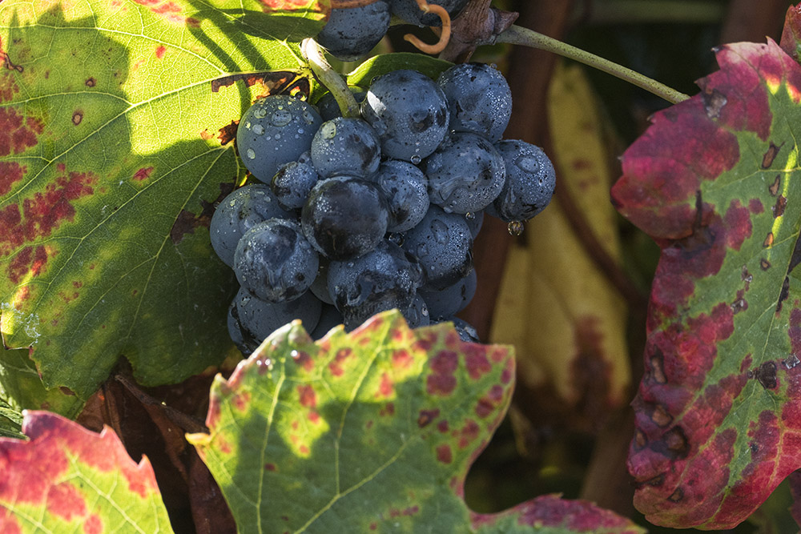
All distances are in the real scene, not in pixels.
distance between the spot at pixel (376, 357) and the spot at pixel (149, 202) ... 0.065 m
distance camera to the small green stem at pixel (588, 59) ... 0.232 m
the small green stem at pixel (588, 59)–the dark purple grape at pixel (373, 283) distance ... 0.067 m
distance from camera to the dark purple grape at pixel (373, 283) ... 0.206 m
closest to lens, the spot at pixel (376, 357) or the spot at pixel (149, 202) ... the spot at pixel (376, 357)
